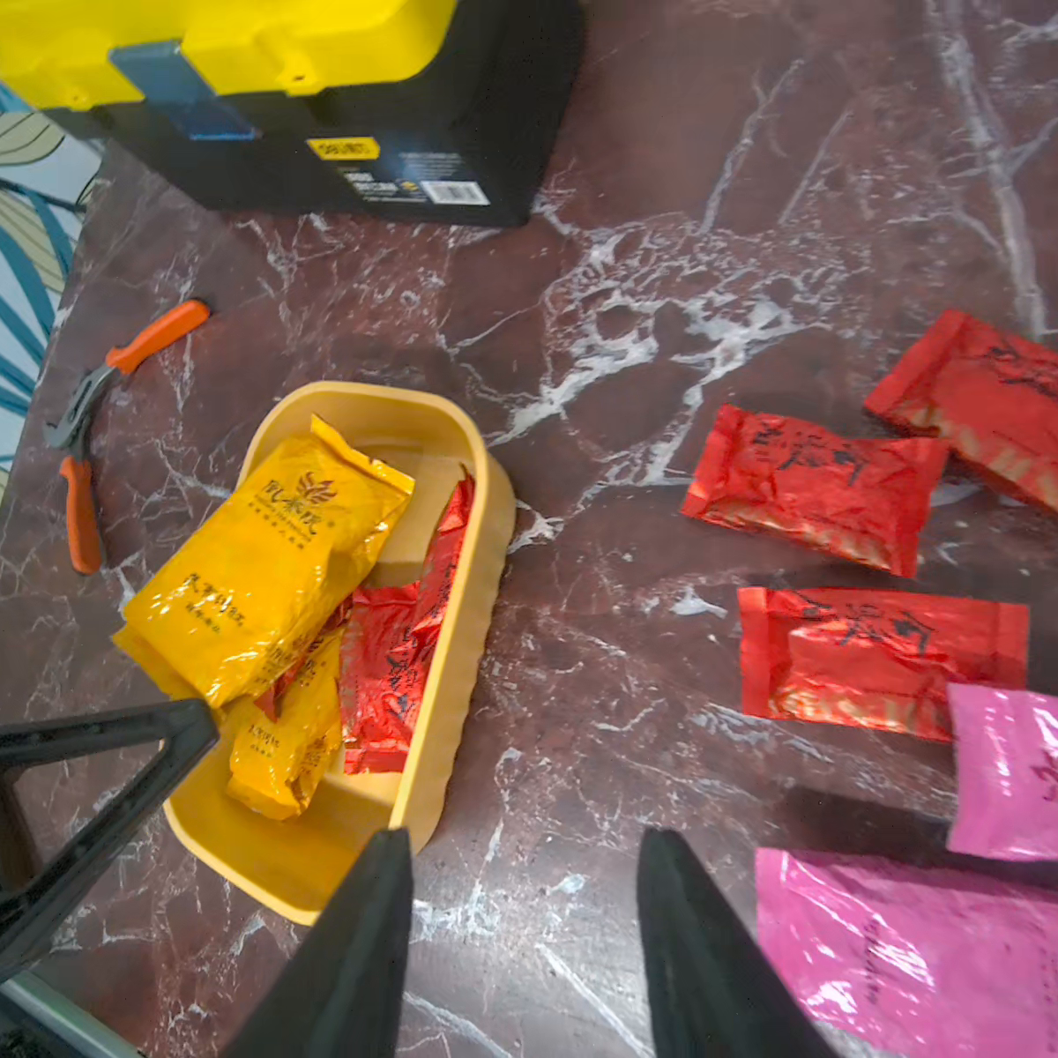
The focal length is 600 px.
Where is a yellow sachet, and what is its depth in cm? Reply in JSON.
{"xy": [233, 607], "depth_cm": 21.7}
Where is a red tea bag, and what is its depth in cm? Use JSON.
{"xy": [797, 482], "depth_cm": 26.0}
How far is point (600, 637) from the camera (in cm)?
31.4
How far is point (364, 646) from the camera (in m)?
0.33
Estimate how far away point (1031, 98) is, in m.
0.28
